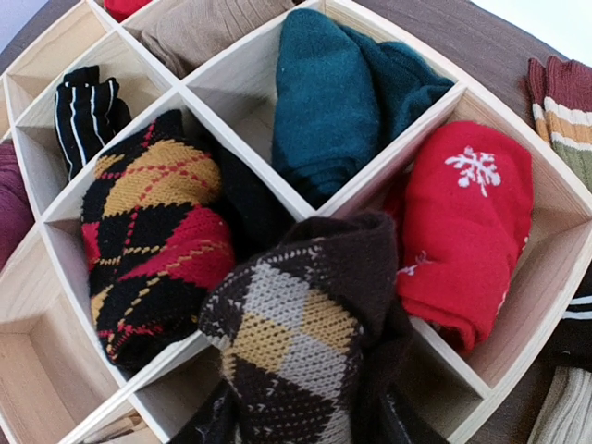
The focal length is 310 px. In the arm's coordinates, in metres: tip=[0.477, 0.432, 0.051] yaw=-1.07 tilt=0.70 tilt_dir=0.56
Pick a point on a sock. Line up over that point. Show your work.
Sock: at (469, 198)
Where the gripper would land: (305, 388)
Error right in the picture ~ 0.058 m
Error up in the picture ~ 0.060 m
Picture right, in the arm's axes = (cos(yaw), sin(yaw)) = (cos(-1.07), sin(-1.07)) = (0.480, -0.877)
Picture up, in the arm's axes = (-sin(yaw), cos(yaw)) = (0.877, 0.480)
Move = error right * picture right + error up * picture up = 0.058 * (0.480, -0.877) + 0.060 * (0.877, 0.480) = (0.080, -0.022) m
Goal = tip + move = (0.477, 0.432) + (0.080, -0.022) = (0.557, 0.410) m
Length of the move = sqrt(0.080**2 + (-0.022)**2) = 0.083 m
Lined up already (within 0.02 m)? 0.083 >= 0.02, so no
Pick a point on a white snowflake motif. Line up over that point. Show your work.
White snowflake motif: at (475, 171)
Where the gripper would land: (305, 388)
Error right in the picture ~ 0.063 m
Error up in the picture ~ 0.069 m
Picture right, in the arm's axes = (cos(yaw), sin(yaw)) = (cos(-1.07), sin(-1.07)) = (0.480, -0.877)
Picture up, in the arm's axes = (-sin(yaw), cos(yaw)) = (0.877, 0.480)
Move = error right * picture right + error up * picture up = 0.063 * (0.480, -0.877) + 0.069 * (0.877, 0.480) = (0.091, -0.022) m
Goal = tip + move = (0.477, 0.432) + (0.091, -0.022) = (0.568, 0.410) m
Length of the move = sqrt(0.091**2 + (-0.022)**2) = 0.094 m
Lined up already (within 0.02 m)? 0.094 >= 0.02, so no
